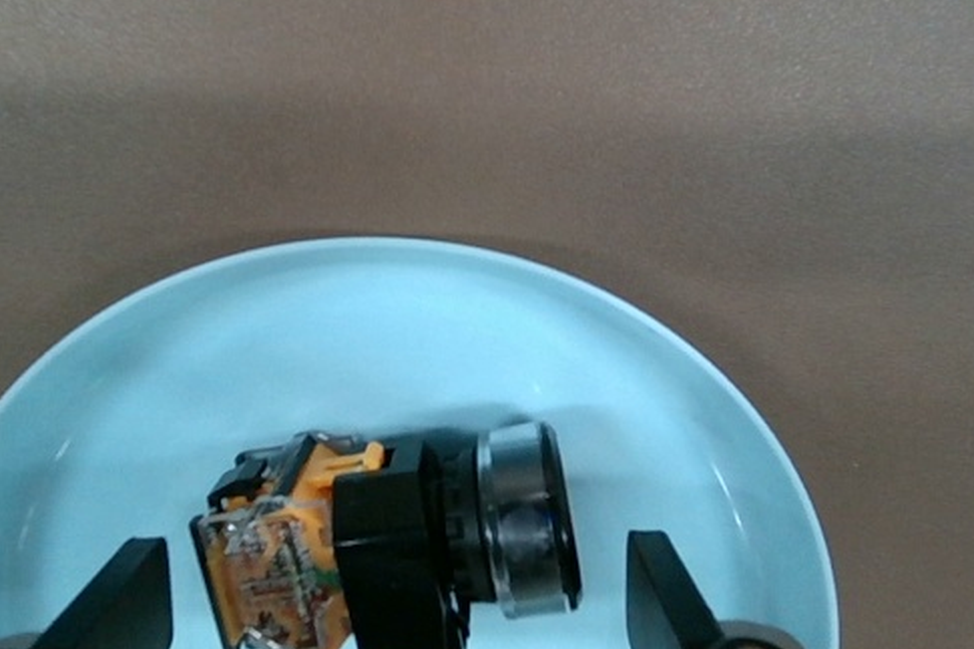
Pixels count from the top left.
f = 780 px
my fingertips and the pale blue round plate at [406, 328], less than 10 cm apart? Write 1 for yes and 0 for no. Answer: 1
